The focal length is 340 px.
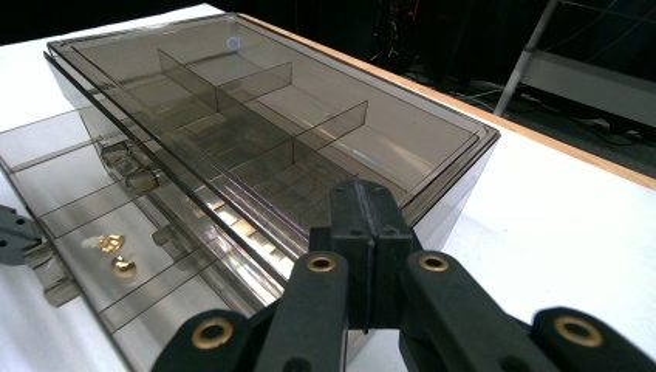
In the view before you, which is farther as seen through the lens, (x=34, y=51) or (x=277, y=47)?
(x=34, y=51)

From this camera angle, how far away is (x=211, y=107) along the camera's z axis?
0.221 metres

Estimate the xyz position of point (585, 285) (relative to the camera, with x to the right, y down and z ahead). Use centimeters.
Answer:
(18.0, 7.0, 23.2)

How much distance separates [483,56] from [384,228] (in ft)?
6.918

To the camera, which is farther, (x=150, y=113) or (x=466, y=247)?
(x=466, y=247)

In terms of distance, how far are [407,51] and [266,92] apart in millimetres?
1936

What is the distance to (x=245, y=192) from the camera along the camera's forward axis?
0.123 meters

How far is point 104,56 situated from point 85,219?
112mm

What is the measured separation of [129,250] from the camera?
21.9 centimetres

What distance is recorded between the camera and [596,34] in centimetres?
151.1

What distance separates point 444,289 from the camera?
6.1 cm

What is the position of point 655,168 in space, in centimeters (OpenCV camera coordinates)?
(156.7, -8.4, 160.0)

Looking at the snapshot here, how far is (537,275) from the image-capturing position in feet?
0.771

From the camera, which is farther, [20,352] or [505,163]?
[505,163]

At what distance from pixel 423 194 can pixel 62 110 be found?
0.366 metres

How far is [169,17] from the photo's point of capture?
1.754ft

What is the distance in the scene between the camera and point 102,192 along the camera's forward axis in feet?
0.833
